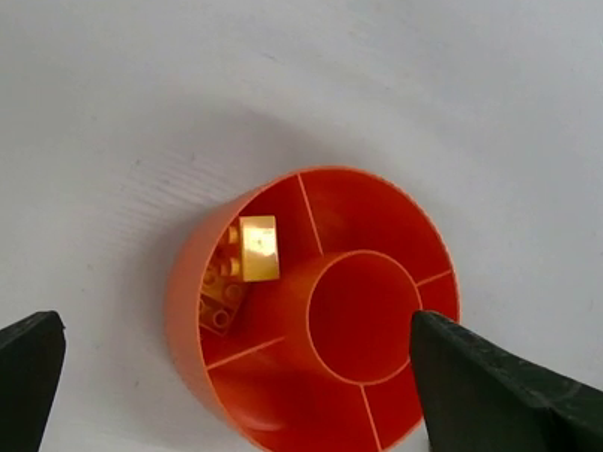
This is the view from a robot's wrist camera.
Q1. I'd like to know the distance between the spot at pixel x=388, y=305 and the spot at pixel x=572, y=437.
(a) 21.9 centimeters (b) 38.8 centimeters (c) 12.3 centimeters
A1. (a) 21.9 centimeters

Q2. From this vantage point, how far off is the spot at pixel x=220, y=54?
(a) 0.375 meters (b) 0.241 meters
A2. (a) 0.375 meters

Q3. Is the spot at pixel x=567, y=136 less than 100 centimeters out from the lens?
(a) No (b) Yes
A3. (b) Yes

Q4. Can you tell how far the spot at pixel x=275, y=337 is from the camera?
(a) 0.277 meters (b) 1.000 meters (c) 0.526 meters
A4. (a) 0.277 meters

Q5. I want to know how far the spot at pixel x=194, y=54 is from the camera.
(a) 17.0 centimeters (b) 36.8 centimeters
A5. (b) 36.8 centimeters

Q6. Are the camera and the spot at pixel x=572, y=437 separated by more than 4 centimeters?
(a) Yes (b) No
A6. (a) Yes

